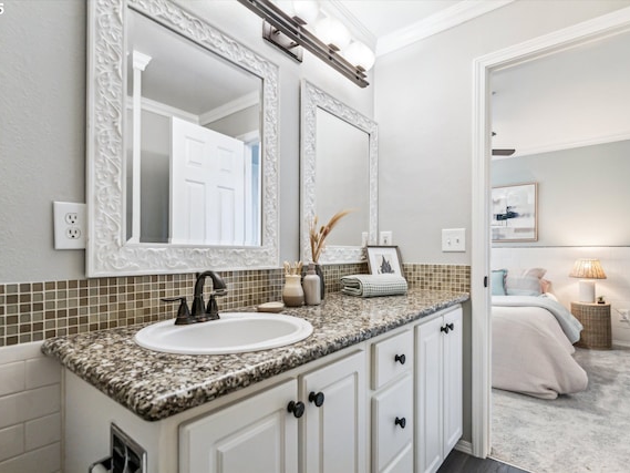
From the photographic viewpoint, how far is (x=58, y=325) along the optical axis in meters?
0.87

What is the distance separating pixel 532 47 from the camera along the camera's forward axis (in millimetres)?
1701

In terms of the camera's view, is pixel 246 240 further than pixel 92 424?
Yes

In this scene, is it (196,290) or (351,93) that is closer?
(196,290)

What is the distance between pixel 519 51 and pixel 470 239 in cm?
96

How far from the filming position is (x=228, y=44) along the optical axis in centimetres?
132

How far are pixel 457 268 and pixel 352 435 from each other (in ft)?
3.83

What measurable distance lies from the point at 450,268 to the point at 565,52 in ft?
3.86

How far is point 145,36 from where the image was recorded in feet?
3.55

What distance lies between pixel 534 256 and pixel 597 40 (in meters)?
3.43

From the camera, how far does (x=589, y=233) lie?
13.4ft

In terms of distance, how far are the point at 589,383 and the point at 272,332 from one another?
2991mm

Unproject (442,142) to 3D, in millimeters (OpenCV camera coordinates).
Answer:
(717, -532, 1956)

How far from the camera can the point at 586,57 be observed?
2395 millimetres

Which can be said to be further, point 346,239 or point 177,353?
point 346,239

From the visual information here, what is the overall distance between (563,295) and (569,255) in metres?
0.49

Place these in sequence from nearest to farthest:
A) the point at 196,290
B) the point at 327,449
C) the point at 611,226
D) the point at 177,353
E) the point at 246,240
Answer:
the point at 177,353 < the point at 327,449 < the point at 196,290 < the point at 246,240 < the point at 611,226

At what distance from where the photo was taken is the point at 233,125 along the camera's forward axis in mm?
1360

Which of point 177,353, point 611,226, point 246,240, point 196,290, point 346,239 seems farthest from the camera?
point 611,226

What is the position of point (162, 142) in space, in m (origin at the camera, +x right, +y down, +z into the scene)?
(-0.51, -0.31, 1.13)

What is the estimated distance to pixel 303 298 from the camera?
1.43 metres

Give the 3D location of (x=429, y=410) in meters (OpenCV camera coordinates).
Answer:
(0.48, 0.73, 1.45)

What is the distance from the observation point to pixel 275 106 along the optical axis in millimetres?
1502
